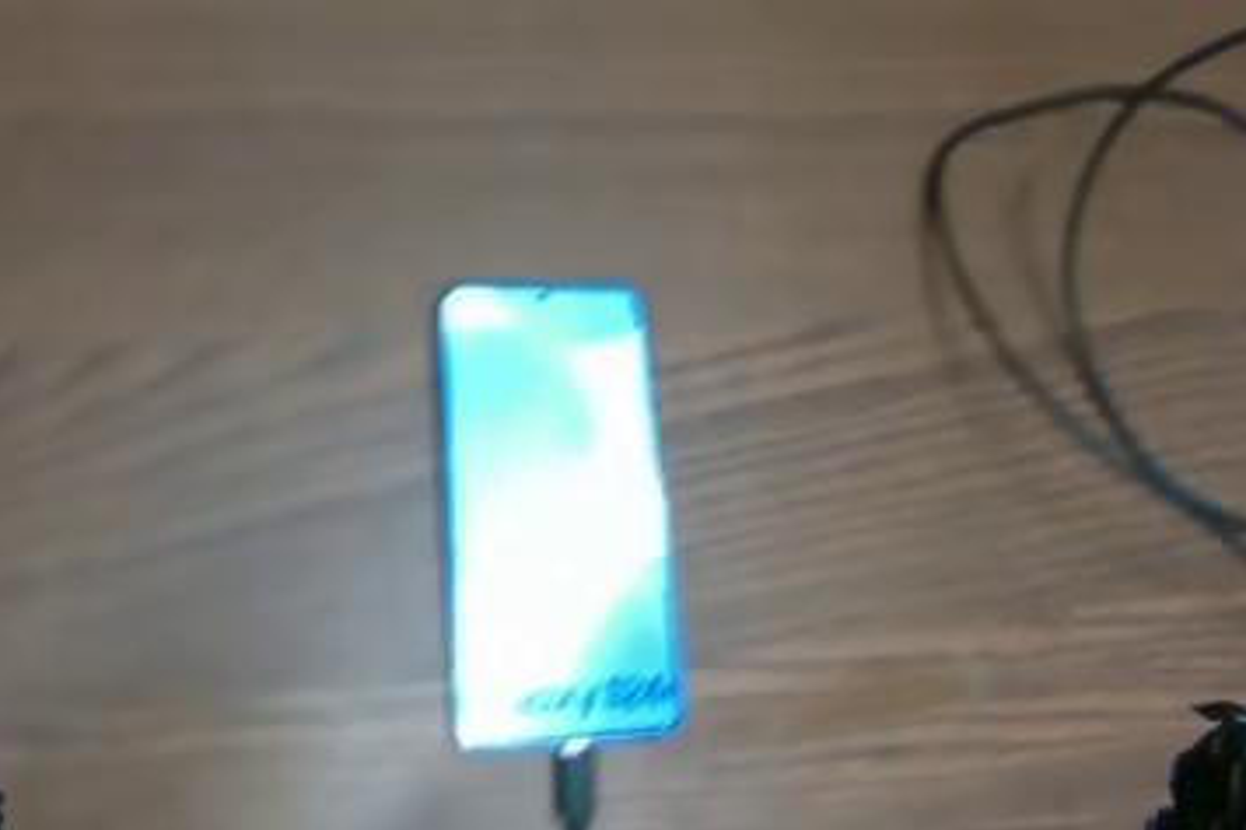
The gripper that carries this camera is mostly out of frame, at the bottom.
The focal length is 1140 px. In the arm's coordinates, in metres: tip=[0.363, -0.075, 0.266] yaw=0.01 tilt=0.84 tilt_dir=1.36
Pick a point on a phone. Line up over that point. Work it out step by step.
Phone: pixel (554, 471)
Where the gripper would land: (330, 818)
Offset right in the image ~ 0.066 m
Offset up in the image ~ 0.113 m
Image right, in the arm's axes = (cos(yaw), sin(yaw)) = (cos(0.01), sin(0.01)) = (1.000, 0.010)
Image up, in the arm's axes = (-sin(yaw), cos(yaw)) = (-0.010, 1.000)
Move = offset right * image right + offset up * image up = 0.066 * (1.000, 0.010) + 0.113 * (-0.010, 1.000) = (0.065, 0.114) m
Target = tip + move = (0.363, -0.075) + (0.065, 0.114) = (0.428, 0.039) m
Distance to move = sqrt(0.065**2 + 0.114**2) = 0.131 m
Lined up before the move (within 0.02 m)? 0.131 >= 0.02, so no
